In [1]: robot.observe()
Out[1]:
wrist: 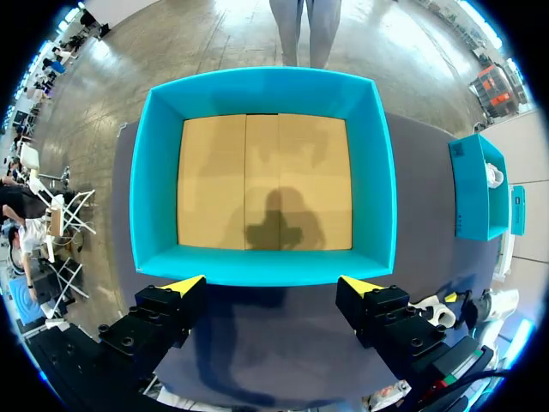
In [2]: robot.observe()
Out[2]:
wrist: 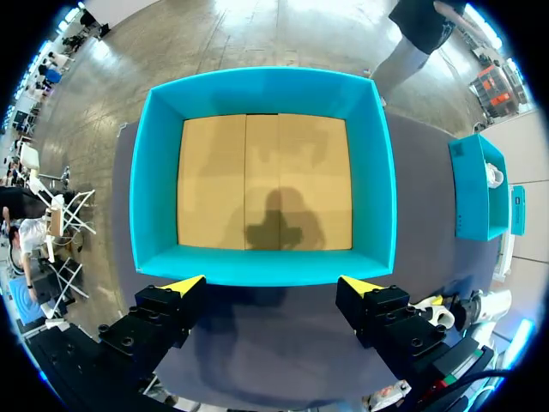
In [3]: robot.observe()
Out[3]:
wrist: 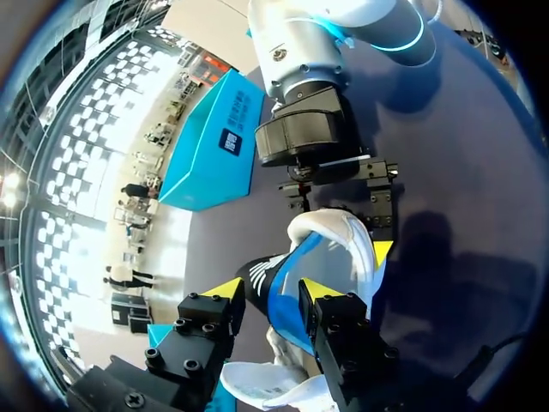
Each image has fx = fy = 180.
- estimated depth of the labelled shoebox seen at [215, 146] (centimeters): 34.4
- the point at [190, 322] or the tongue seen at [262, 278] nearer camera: point at [190, 322]
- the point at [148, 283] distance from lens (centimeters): 385.6
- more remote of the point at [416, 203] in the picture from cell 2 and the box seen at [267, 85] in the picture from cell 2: point at [416, 203] in the picture from cell 2
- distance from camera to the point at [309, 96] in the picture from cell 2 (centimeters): 26.8
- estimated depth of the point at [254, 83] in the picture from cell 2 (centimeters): 23.8
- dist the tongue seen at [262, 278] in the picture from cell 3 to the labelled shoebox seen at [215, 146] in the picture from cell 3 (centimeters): 30.9
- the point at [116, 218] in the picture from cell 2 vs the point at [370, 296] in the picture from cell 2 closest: point at [370, 296] in the picture from cell 2
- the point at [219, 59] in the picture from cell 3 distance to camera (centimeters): 257.6
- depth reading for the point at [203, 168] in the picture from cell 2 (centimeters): 33.8
